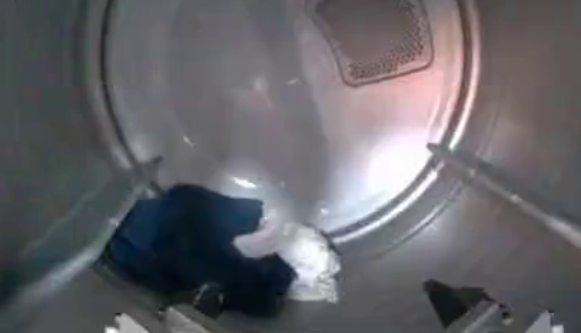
**Question:** Guess how far the smaller white cloth at <304, 259> is from the lens. (in cm) Leave out the unit.
**Answer:** 5.6

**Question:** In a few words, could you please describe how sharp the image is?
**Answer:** Somewhat blurry and low-resolution.

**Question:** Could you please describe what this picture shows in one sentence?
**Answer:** The picture shows the inside of a metal dryer-like drum with a dark navy fabric item and a white one lying at the bottom, and parts of a gripper visible along the lower edge.

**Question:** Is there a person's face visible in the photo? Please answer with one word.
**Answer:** No

